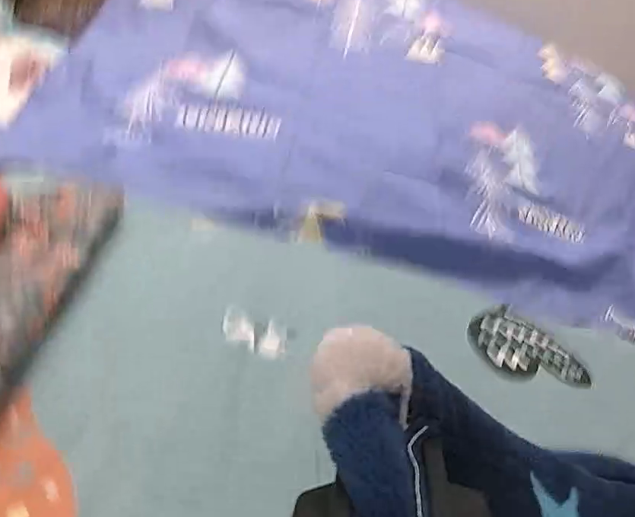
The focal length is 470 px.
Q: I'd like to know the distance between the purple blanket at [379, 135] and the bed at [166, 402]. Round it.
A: approximately 63 cm
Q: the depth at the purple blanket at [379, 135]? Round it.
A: approximately 77 cm
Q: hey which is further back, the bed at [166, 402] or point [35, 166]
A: point [35, 166]
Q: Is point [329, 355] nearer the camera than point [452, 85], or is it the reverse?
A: point [329, 355]
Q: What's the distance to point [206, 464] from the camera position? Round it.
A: approximately 20 cm
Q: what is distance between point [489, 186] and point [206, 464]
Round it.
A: approximately 71 cm
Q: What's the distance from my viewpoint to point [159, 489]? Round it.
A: approximately 18 cm
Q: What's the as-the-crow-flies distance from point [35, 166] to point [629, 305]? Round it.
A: approximately 103 cm
